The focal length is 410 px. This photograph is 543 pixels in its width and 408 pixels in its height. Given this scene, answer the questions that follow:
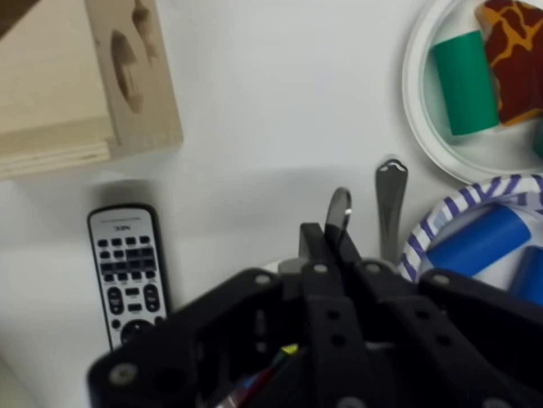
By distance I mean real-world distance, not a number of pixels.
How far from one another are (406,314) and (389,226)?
0.218 m

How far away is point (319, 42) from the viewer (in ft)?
0.949

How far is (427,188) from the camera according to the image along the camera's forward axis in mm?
307

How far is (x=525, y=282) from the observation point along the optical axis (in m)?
0.308

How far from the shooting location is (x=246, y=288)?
0.378 ft

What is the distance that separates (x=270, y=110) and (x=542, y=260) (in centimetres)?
21.8

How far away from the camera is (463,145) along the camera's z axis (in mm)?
300

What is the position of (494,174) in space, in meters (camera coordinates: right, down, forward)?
(0.151, -0.020, 0.294)

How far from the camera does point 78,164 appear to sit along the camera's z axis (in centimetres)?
16.3

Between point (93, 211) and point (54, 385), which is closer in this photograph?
point (93, 211)

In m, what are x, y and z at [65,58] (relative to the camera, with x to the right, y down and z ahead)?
(-0.085, -0.060, 0.166)

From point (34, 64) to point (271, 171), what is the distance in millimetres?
173

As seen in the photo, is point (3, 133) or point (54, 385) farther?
point (54, 385)

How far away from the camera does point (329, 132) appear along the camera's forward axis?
30.0 centimetres

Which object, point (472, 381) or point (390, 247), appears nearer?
point (472, 381)

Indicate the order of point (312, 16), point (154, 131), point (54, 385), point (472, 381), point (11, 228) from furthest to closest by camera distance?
point (54, 385), point (11, 228), point (312, 16), point (154, 131), point (472, 381)

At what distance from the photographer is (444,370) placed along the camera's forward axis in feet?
0.262

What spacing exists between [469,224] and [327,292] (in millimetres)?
223

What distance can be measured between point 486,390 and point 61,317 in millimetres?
329

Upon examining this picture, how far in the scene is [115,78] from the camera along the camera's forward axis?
183 mm

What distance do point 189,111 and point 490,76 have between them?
0.205m

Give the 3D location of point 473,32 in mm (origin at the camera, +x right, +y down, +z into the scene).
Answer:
(123, -105, 263)

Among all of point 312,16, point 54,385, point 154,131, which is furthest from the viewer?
point 54,385
